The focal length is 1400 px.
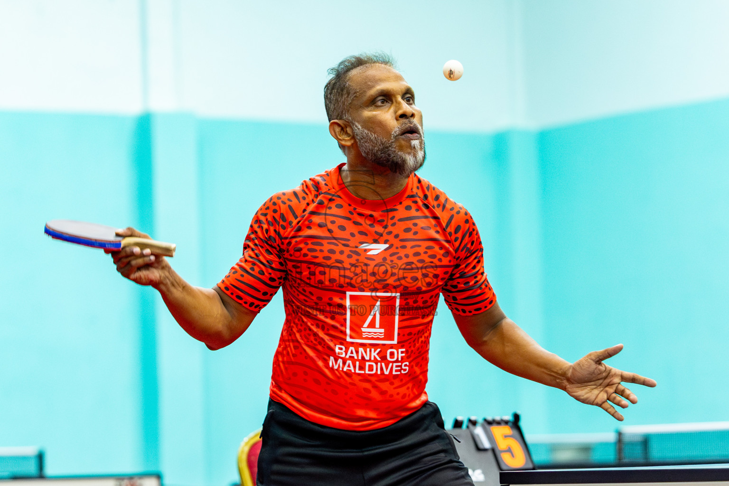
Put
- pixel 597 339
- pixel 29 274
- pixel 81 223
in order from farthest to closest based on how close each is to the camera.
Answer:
1. pixel 597 339
2. pixel 29 274
3. pixel 81 223

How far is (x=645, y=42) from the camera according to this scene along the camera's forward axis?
531 inches

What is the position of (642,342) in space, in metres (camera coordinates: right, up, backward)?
(2.66, -0.96, -13.41)

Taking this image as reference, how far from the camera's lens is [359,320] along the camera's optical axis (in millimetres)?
4461

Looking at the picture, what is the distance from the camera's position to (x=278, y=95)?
13.5 m

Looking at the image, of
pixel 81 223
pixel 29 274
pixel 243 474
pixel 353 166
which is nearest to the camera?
pixel 81 223

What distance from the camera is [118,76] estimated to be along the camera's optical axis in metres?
12.5

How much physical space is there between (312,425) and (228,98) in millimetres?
9066

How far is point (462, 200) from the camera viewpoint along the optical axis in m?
14.8

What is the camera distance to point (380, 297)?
4516mm

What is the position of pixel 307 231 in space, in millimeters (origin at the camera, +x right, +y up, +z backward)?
(-189, 38, -4625)

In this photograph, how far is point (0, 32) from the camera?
39.2ft

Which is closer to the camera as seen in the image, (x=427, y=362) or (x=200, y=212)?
(x=427, y=362)

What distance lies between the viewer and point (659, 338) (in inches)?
518

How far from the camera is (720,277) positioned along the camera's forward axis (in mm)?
12359

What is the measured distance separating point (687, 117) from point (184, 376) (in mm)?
5120

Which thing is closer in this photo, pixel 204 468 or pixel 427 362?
pixel 427 362

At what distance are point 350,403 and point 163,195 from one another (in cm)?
815

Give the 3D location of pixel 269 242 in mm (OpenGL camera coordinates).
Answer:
(-317, 2, -4687)

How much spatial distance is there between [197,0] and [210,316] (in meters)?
8.82

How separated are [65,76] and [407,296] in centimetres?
833

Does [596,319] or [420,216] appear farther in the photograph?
[596,319]

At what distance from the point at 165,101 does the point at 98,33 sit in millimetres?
833
